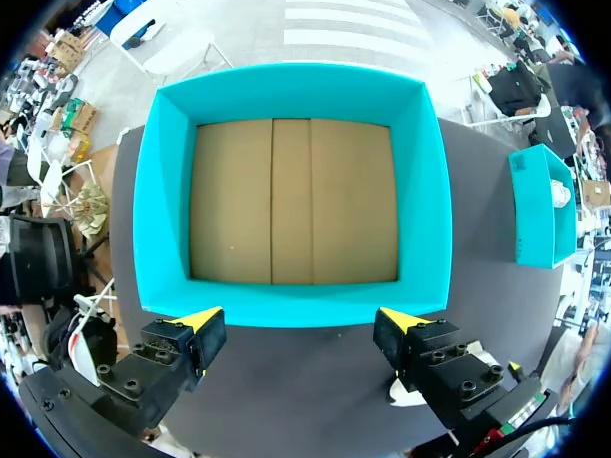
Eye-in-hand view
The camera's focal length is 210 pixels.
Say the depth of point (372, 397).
339 millimetres
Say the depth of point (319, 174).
332 millimetres
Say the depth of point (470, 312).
348 millimetres
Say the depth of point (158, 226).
238 millimetres
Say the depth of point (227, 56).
1055 millimetres
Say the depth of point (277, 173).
330 millimetres
